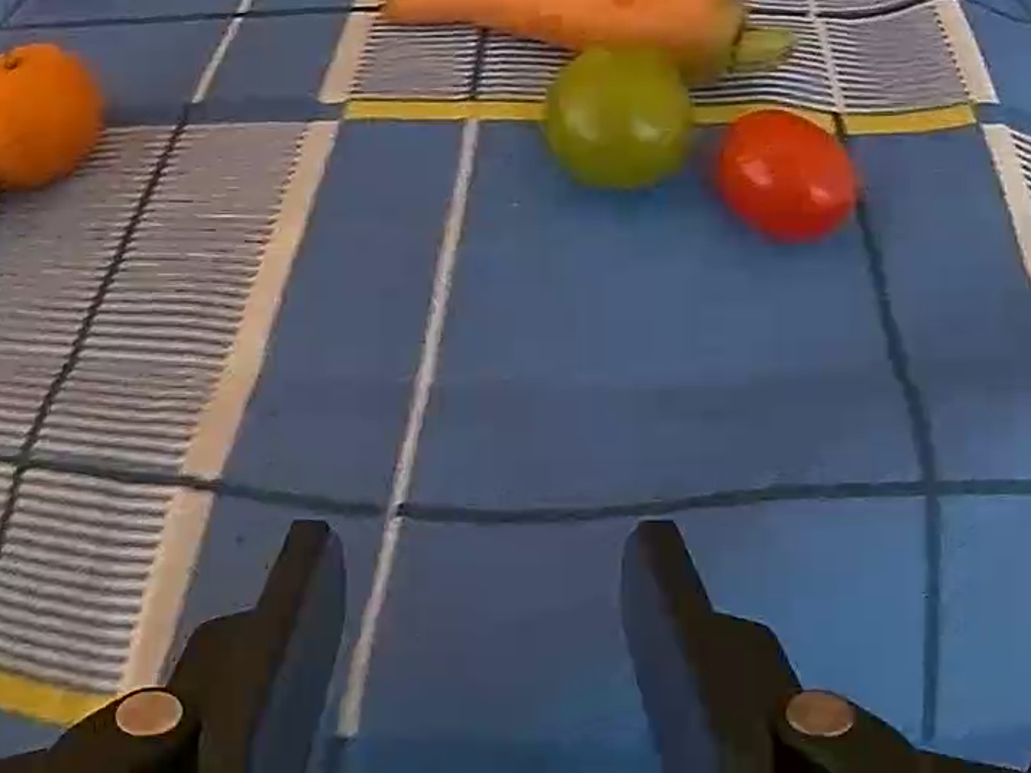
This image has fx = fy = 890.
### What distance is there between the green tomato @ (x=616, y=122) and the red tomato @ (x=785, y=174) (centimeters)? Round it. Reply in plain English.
The green tomato @ (x=616, y=122) and the red tomato @ (x=785, y=174) sit about 4 cm from each other.

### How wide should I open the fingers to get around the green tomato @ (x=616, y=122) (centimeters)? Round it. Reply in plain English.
To fit around the green tomato @ (x=616, y=122), the fingers should spread 3 cm.

